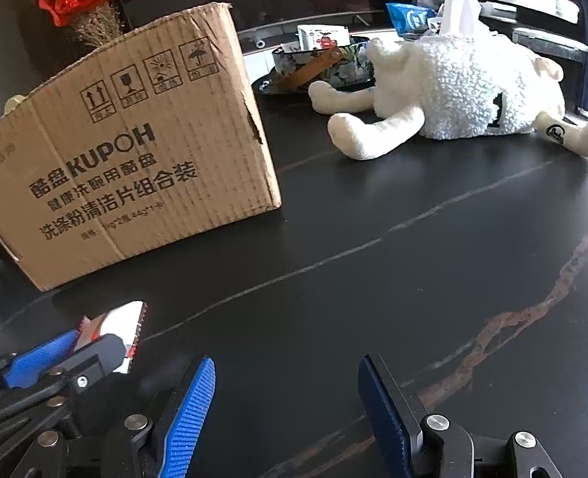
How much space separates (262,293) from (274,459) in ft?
0.311

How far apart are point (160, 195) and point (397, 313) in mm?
165

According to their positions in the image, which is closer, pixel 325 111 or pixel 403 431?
pixel 403 431

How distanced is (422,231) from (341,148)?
109 millimetres

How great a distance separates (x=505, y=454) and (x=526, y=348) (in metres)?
0.091

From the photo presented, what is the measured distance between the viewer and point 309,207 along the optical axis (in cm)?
23.5

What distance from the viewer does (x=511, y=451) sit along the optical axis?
0.179 ft

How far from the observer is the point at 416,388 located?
12.6cm

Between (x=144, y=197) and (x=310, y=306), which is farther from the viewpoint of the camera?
(x=144, y=197)

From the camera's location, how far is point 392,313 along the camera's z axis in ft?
0.517

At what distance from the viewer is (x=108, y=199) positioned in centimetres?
19.1

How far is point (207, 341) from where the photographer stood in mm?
166

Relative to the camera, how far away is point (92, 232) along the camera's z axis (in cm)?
20.3

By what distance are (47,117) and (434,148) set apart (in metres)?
0.308

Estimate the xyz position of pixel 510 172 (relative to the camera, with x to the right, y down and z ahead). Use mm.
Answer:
(189, -64, 229)

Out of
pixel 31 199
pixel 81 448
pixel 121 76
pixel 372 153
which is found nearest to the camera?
pixel 81 448

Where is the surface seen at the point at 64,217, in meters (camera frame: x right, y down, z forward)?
(-0.166, -0.020, 0.187)

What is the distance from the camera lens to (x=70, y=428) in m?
0.070

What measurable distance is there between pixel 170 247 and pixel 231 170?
80 millimetres

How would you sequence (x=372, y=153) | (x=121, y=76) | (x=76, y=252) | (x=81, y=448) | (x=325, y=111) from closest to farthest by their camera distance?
(x=81, y=448), (x=121, y=76), (x=76, y=252), (x=372, y=153), (x=325, y=111)

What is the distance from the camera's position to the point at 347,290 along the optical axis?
0.174 metres

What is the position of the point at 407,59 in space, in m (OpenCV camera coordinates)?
(0.106, -0.172, 0.252)

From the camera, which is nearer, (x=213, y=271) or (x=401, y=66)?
(x=213, y=271)
